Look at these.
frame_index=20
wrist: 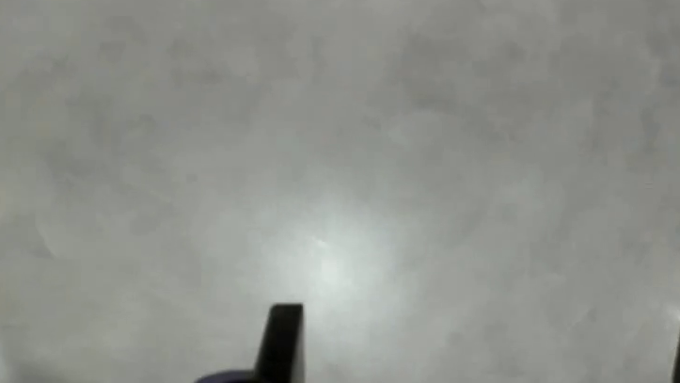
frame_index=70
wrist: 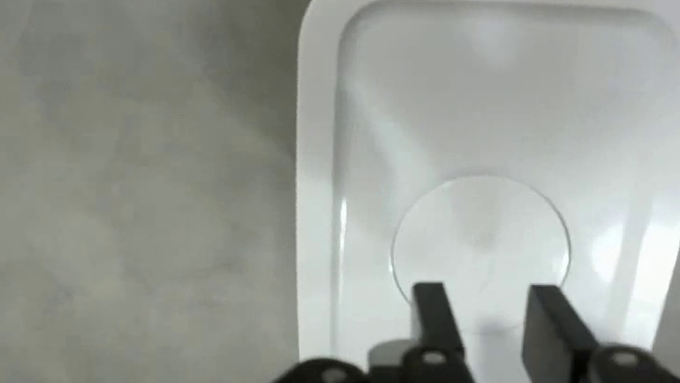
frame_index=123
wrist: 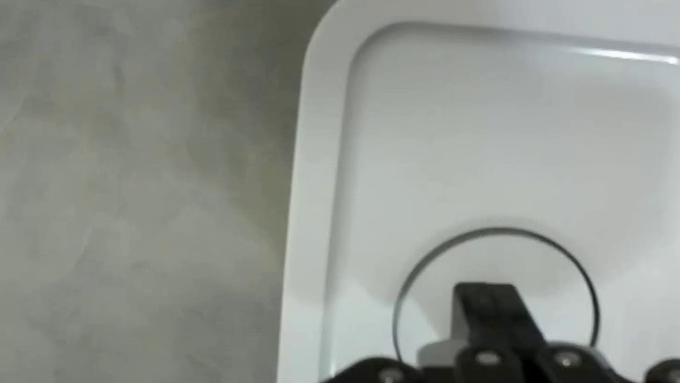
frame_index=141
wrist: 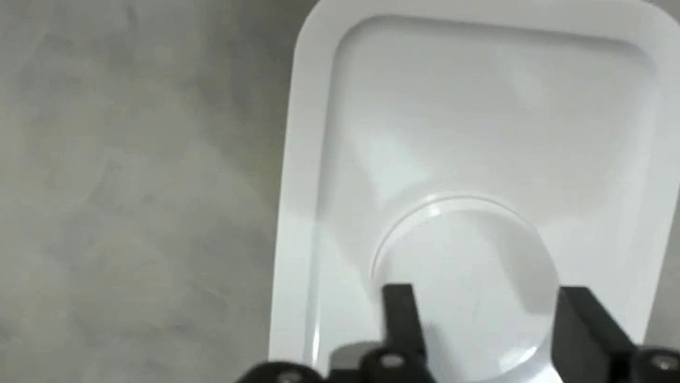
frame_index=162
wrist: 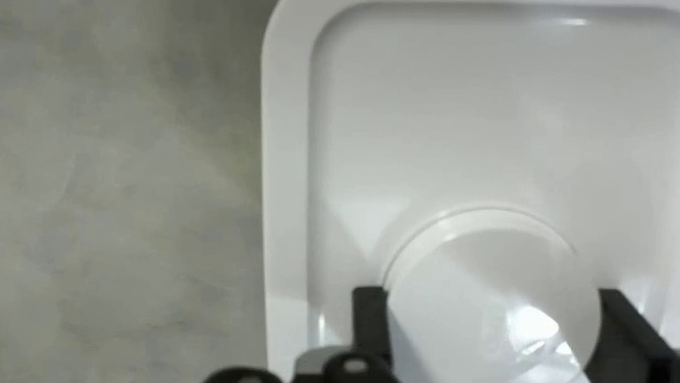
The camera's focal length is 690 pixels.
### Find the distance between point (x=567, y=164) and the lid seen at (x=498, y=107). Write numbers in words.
two centimetres

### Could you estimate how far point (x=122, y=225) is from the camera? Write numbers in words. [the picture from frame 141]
thirty-seven centimetres

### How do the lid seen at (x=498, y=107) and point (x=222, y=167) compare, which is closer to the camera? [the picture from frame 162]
the lid seen at (x=498, y=107)

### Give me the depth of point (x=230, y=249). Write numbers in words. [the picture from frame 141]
thirty-seven centimetres

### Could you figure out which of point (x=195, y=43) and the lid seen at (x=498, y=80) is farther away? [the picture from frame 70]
point (x=195, y=43)

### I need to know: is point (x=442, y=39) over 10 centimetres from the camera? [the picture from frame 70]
yes

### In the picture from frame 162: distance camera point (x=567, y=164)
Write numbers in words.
seventeen centimetres

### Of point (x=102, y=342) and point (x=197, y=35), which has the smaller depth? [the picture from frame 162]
point (x=197, y=35)

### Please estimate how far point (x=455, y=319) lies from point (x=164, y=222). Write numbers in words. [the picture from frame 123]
twenty-one centimetres

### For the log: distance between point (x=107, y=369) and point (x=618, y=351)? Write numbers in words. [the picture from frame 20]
forty centimetres

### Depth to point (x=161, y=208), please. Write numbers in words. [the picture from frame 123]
thirty-three centimetres

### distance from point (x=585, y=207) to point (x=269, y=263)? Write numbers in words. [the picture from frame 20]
twenty-four centimetres

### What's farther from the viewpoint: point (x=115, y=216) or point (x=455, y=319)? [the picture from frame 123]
point (x=115, y=216)

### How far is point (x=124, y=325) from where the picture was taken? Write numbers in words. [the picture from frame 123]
thirty-four centimetres

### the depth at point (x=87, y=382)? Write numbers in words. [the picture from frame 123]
thirty-five centimetres

